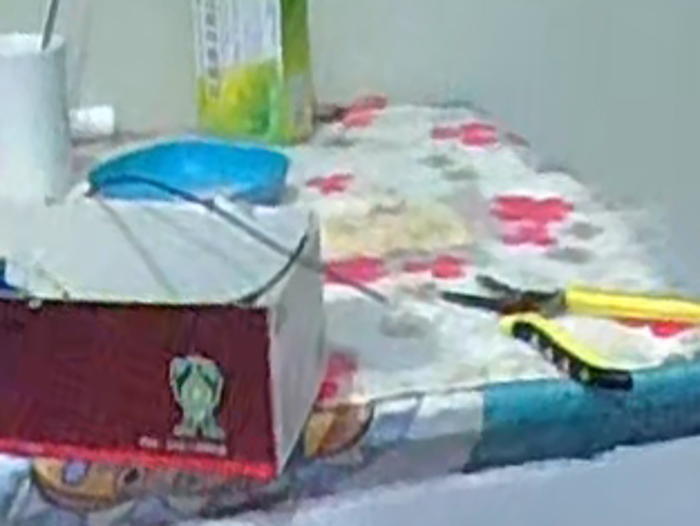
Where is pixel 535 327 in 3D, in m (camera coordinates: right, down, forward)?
(0.108, 0.038, 0.857)

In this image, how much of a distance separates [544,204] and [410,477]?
0.318m

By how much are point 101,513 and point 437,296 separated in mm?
249

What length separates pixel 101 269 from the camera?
0.829 m

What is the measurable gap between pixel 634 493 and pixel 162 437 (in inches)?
11.99

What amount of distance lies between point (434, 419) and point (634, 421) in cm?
12.9

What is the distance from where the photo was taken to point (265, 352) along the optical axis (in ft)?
2.278

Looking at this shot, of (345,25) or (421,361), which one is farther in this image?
(345,25)

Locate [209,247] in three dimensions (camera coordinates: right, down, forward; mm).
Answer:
(-75, -8, 780)

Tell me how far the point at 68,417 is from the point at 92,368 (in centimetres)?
3.5

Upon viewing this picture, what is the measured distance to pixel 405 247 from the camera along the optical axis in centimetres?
100.0

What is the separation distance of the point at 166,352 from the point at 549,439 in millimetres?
250

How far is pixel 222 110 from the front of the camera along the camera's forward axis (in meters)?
1.232

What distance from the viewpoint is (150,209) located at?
2.631ft

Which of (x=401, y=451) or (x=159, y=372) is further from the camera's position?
(x=401, y=451)

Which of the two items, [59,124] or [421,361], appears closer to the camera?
[421,361]

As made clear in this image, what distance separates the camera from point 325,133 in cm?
124.5

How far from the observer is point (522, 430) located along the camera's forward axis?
0.829m

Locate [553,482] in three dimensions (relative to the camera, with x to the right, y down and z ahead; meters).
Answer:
(0.119, 0.128, 0.860)

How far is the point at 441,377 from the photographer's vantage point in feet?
2.674

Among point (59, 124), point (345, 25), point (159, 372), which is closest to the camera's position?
point (159, 372)

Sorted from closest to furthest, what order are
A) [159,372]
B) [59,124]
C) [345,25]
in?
[159,372], [59,124], [345,25]

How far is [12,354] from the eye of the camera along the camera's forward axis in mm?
725
